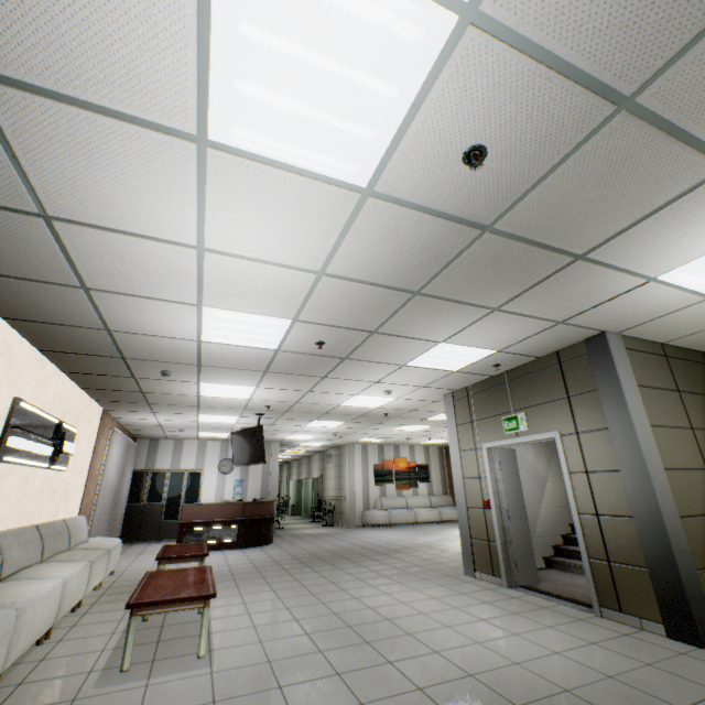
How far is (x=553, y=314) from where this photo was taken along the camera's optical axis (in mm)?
4035

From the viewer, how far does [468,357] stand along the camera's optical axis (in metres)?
5.33

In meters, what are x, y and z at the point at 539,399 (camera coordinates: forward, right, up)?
(5.32, 2.82, -0.71)

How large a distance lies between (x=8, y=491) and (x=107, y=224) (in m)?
4.17

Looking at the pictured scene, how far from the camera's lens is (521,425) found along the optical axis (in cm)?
552

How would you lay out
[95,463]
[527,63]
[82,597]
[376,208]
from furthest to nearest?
[95,463], [82,597], [376,208], [527,63]

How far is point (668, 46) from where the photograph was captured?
5.16ft

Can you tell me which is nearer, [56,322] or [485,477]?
[56,322]

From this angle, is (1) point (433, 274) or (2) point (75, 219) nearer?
(2) point (75, 219)

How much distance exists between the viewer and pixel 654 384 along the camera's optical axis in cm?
456

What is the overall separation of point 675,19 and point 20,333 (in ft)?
19.9

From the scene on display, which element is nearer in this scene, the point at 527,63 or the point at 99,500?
the point at 527,63

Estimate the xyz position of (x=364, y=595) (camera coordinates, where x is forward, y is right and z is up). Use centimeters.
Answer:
(522, 17, -360)

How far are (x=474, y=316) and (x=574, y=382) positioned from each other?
2000mm

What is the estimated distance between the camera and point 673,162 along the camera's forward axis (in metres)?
2.14

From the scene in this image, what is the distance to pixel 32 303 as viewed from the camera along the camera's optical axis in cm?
355

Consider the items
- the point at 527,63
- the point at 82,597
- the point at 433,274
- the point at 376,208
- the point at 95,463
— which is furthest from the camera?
the point at 95,463

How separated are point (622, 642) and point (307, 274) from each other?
4.72 metres

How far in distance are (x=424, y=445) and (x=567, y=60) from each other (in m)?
16.3

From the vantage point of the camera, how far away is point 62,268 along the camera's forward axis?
3008mm

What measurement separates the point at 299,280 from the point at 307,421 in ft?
24.0

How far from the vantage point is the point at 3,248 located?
9.02 ft

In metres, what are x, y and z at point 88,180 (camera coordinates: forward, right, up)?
(2.17, -1.62, 1.06)
